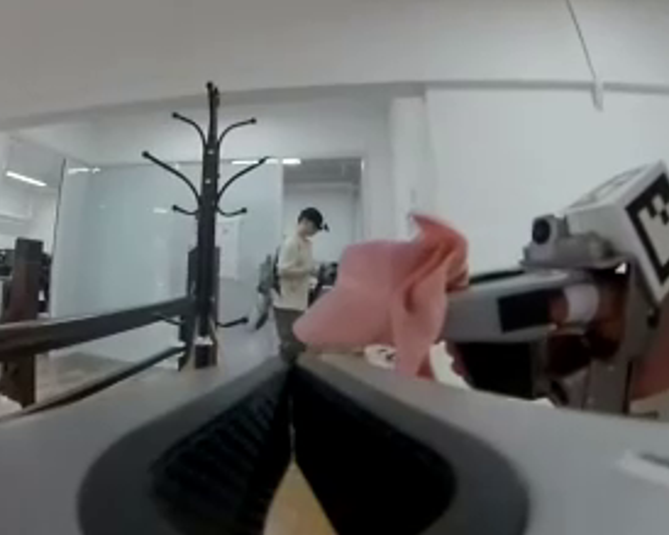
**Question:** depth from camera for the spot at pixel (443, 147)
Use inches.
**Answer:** 71.7

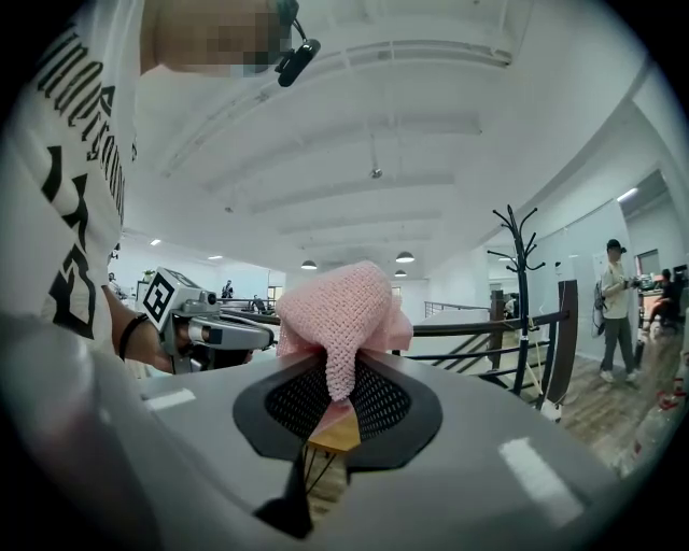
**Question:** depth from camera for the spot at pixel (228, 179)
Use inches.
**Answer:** 111.5

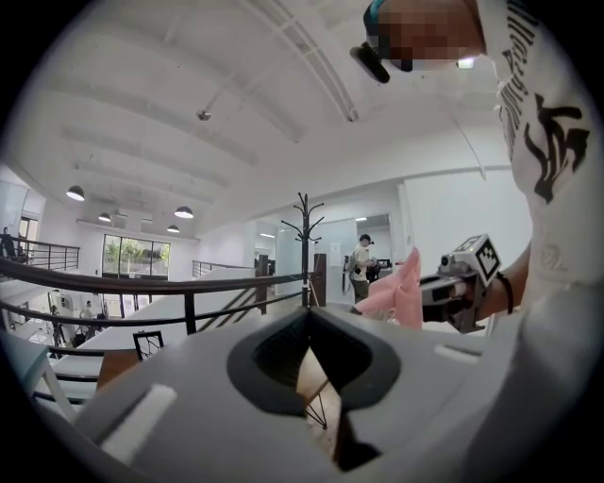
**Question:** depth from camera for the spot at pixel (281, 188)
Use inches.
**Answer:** 103.3

